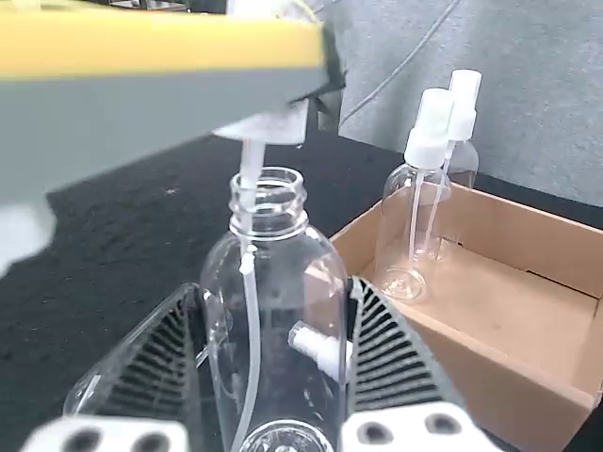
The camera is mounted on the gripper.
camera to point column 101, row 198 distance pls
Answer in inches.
It's roughly 16.9 in from the lens.
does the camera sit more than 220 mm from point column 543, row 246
yes
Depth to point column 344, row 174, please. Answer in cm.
Depth: 46.9 cm.
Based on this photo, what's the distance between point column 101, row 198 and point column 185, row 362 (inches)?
Estimated: 14.6 in.
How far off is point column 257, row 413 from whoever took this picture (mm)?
I'd say 125 mm.
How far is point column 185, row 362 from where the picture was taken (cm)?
It's about 10.3 cm away.
